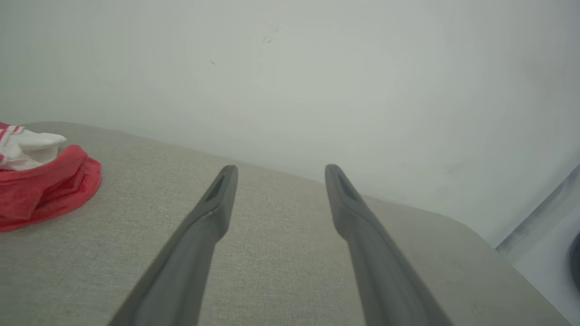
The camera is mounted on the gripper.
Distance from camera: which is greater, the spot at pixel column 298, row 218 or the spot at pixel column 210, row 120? the spot at pixel column 210, row 120
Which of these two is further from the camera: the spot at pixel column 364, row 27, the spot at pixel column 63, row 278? the spot at pixel column 364, row 27
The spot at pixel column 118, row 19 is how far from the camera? roughly 0.475 m
